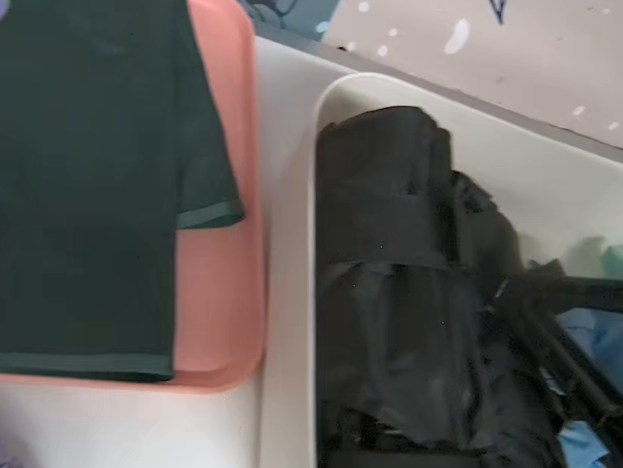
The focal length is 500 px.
<question>Any idea how far the surface at (336,176) is from the surface at (161,319)?</question>
<answer>Approximately 106 mm.</answer>
<question>What is the distance between the surface at (393,283) and the surface at (457,349), measured point to point?</question>
<answer>Straight line: 33 mm.</answer>
<question>Estimate depth: the surface at (161,319).</question>
<answer>Maybe 240 mm.</answer>
<question>Compute the depth of the surface at (126,411) in camera coordinates.</question>
<answer>228 mm.</answer>
<question>How far away from the viewer does the surface at (457,349) sit?</question>
<answer>Depth: 199 mm.</answer>
<question>How far back from the lens is the surface at (336,176)?</question>
<answer>It's 233 mm away.</answer>
